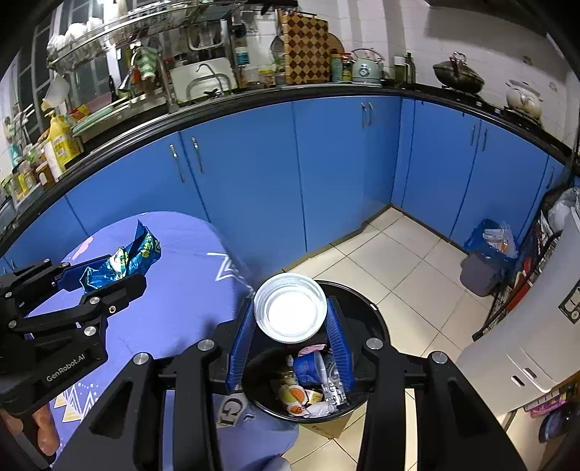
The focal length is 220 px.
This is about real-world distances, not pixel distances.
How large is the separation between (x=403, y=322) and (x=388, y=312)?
83mm

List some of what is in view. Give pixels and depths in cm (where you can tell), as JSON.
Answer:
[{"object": "blue bag", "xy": [487, 249]}, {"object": "tiled floor", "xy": [409, 261], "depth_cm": 102.6}, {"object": "open black trash bin", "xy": [373, 315], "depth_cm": 29.6}, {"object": "clear round plastic cup", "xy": [290, 308]}, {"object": "white appliance", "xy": [536, 333]}]

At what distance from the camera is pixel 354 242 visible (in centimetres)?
117.2

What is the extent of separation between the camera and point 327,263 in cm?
107.9

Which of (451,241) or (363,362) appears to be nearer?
(363,362)

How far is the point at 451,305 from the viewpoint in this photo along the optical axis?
0.797 metres

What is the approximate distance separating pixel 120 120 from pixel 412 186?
1.578 meters

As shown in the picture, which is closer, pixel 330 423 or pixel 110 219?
pixel 330 423

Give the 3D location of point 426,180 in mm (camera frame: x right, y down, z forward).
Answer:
(763, -363, 1030)

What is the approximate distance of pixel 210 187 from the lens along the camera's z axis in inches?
24.55

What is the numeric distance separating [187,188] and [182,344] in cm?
48.7

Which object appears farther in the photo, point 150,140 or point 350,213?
point 350,213

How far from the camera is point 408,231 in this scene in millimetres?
1190

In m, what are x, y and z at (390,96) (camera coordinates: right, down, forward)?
(0.497, -0.736, 0.826)

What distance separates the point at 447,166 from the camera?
87.2 cm

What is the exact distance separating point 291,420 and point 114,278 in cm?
22.7

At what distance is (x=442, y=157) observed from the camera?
0.873m

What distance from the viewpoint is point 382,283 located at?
0.953m
